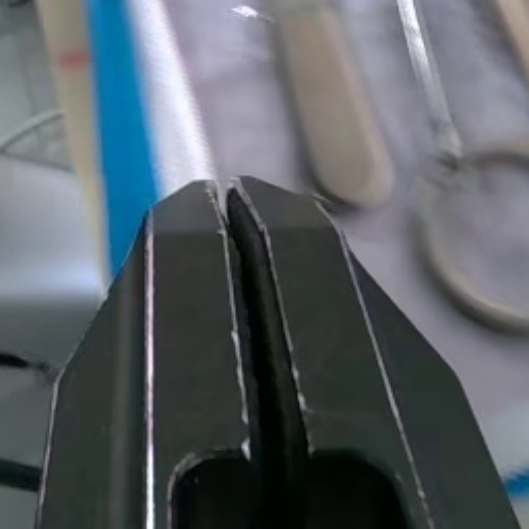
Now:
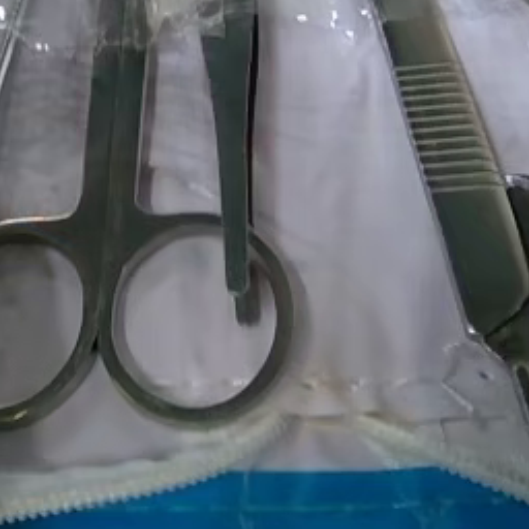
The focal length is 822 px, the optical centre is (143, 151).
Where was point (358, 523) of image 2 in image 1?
out of view
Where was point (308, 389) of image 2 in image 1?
out of view
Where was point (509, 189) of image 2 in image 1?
out of view
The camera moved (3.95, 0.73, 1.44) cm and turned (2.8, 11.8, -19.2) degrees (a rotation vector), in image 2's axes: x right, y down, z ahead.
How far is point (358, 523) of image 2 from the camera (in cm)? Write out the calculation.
Same point in image 1: out of view, so can't triangulate
Estimated depth ≈ 7.7 cm
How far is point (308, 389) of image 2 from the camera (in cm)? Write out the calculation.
Same point in image 1: out of view, so can't triangulate
Estimated depth ≈ 8.4 cm
